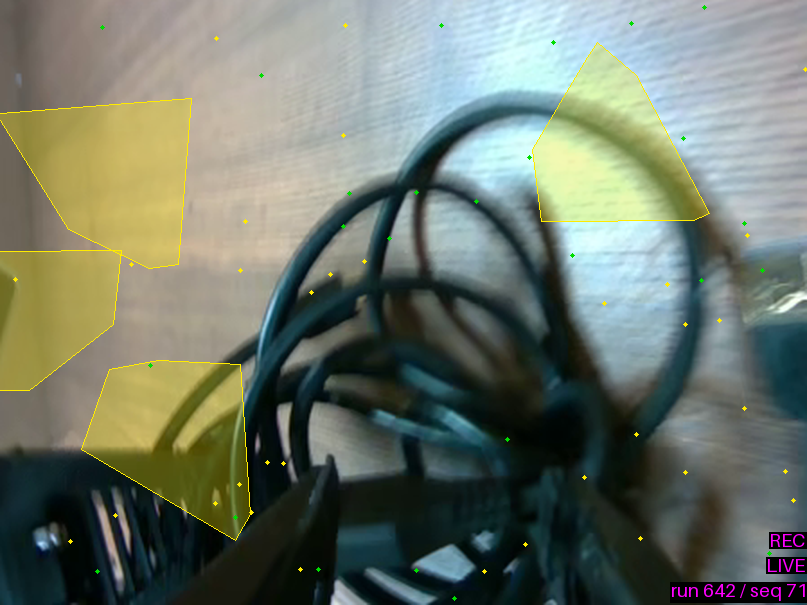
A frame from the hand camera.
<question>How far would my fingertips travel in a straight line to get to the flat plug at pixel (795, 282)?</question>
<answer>Approx. 75 millimetres.</answer>
